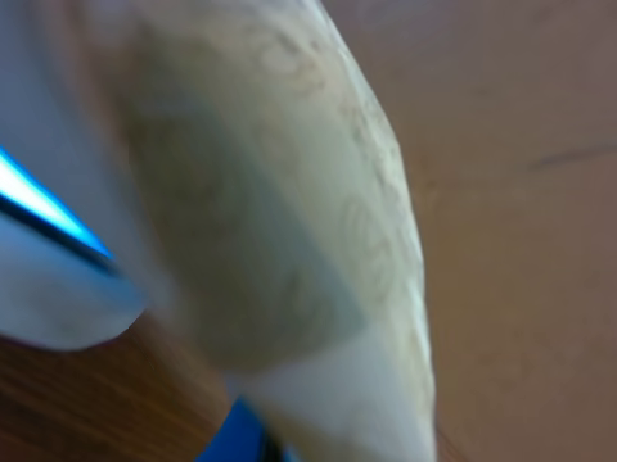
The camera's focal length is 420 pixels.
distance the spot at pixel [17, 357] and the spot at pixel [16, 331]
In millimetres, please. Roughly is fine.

20

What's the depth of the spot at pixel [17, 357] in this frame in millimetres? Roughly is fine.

166

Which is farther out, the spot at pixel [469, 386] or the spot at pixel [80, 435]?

spot at pixel [469, 386]

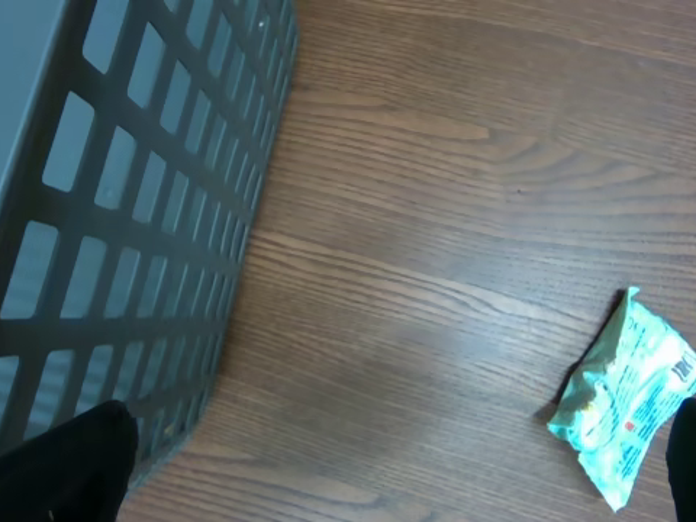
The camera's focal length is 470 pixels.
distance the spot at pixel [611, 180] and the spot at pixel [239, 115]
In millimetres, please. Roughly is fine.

271

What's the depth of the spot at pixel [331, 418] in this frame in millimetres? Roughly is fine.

346

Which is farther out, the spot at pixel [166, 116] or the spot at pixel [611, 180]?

spot at pixel [611, 180]

